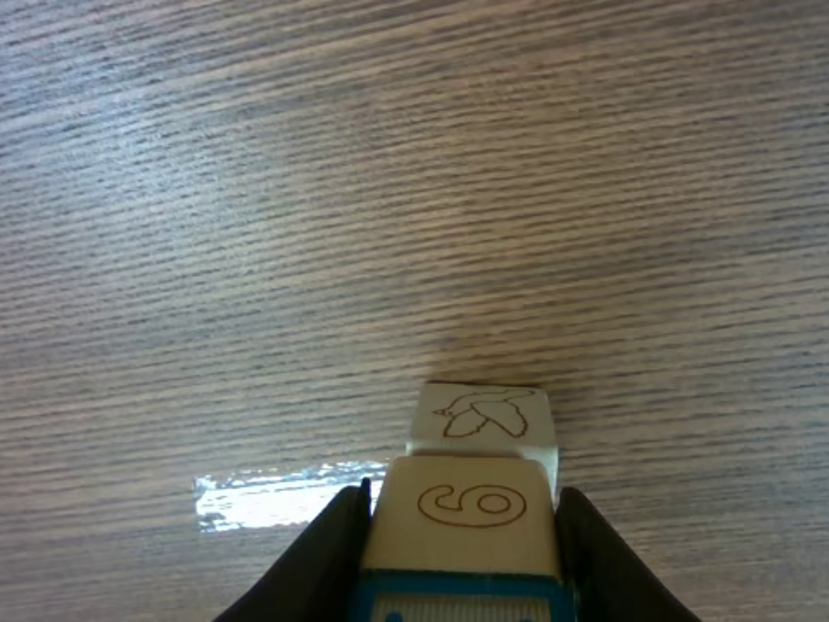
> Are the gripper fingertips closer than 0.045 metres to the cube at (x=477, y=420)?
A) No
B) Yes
B
